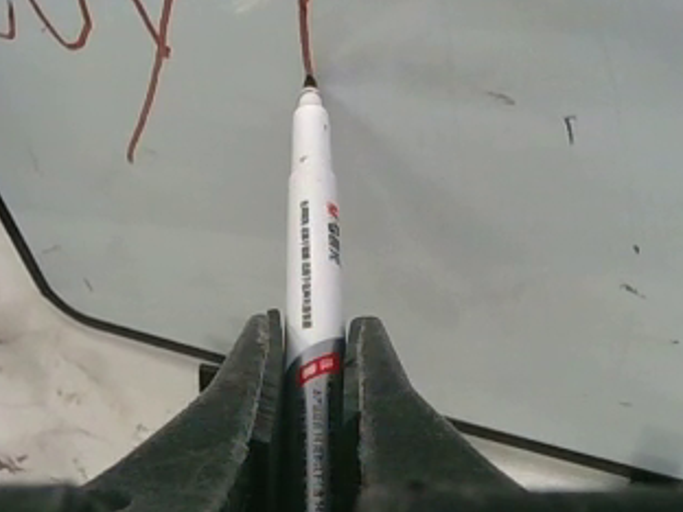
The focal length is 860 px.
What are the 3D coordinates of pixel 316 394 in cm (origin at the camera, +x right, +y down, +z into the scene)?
(-0.3, 1.9, 12.2)

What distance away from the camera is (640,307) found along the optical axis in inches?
8.17

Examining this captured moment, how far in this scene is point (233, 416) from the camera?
0.10 meters

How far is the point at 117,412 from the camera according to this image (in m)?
0.33

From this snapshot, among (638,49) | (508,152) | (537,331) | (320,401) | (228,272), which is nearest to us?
(320,401)

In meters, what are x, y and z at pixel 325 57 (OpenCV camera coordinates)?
(-0.004, -0.045, 0.195)

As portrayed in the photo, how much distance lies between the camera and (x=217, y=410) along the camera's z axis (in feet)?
0.33

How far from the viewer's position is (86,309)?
0.32 metres

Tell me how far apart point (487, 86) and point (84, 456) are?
0.735ft

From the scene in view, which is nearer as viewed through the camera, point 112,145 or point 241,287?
point 112,145

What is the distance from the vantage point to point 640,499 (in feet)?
0.11

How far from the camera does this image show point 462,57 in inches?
7.02

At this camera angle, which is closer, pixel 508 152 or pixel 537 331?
pixel 508 152

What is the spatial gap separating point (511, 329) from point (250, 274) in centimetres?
8.2

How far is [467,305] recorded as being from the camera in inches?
9.23

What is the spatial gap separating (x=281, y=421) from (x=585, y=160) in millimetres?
105

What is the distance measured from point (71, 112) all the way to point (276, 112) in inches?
2.58

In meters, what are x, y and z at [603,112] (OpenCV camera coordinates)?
(0.054, -0.029, 0.174)

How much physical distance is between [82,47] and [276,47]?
5.6 cm

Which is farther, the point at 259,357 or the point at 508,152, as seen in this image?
the point at 508,152

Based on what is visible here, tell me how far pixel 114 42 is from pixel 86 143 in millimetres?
43

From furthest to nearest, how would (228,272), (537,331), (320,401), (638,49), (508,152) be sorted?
(228,272), (537,331), (508,152), (638,49), (320,401)

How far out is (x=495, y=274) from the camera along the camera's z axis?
8.71 inches
